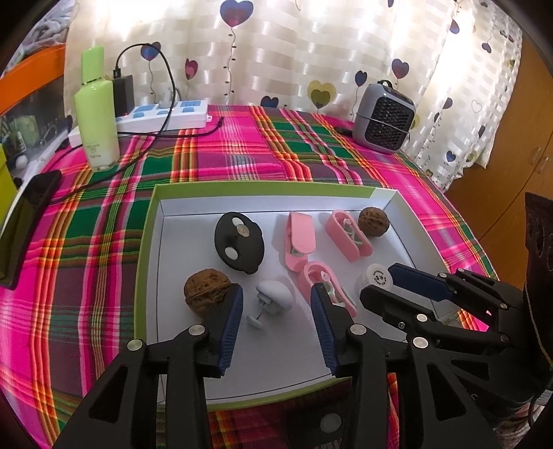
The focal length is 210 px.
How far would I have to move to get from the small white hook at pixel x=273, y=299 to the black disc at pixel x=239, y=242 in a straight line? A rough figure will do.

5 centimeters

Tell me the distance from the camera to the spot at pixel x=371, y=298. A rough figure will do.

Estimated at 13 centimeters.

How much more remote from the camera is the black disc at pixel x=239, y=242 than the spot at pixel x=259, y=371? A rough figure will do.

Roughly 3 centimeters.

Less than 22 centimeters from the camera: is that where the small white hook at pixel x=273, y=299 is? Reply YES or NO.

YES

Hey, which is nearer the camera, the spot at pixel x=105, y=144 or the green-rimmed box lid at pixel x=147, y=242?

The green-rimmed box lid at pixel x=147, y=242 is in front.

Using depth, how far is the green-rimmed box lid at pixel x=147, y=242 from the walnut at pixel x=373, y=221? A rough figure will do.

approx 19 centimeters

